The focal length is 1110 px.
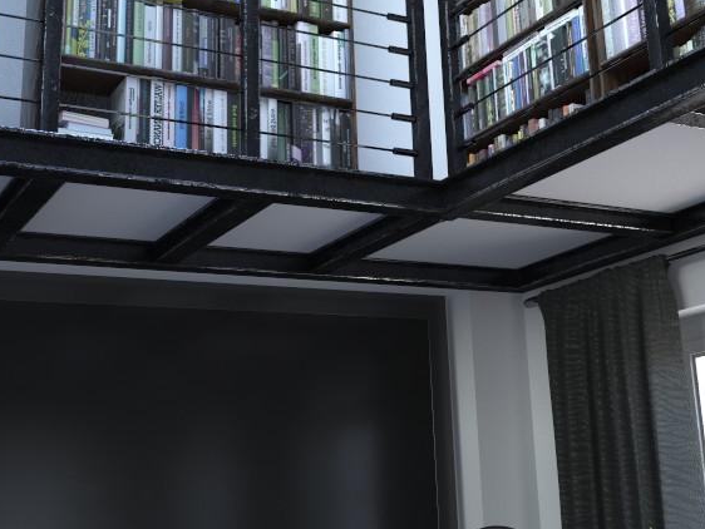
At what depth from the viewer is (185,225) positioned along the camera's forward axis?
3.39m

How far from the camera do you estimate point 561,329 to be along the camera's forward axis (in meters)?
3.97

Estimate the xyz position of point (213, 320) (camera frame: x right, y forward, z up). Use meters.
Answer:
(-0.47, 3.87, -0.19)

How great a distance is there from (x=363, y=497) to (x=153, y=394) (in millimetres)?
830

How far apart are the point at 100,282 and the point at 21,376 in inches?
15.0

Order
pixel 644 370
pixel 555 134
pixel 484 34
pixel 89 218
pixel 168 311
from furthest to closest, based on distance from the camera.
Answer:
pixel 484 34, pixel 168 311, pixel 644 370, pixel 89 218, pixel 555 134

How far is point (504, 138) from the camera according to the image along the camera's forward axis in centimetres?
407

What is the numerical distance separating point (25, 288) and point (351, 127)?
1.17m

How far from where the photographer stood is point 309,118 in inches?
148

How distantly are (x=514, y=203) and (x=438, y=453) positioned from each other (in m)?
1.27

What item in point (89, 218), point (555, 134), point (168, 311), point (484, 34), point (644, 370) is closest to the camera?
point (555, 134)

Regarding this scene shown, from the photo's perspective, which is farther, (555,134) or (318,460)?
(318,460)

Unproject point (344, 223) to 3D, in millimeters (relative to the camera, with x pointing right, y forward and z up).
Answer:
(-24, 3492, 128)

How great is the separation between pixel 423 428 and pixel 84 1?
191cm

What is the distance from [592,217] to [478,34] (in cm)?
119

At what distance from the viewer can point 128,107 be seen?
11.4ft

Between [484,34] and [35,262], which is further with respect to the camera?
[484,34]

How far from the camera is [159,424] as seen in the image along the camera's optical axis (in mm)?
3714

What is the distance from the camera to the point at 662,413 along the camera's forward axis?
344 centimetres

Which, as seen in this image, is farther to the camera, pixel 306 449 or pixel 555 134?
pixel 306 449

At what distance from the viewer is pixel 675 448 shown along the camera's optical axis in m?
3.41

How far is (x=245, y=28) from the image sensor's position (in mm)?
2956

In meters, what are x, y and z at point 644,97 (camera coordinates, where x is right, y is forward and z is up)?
(0.65, 2.41, 0.37)
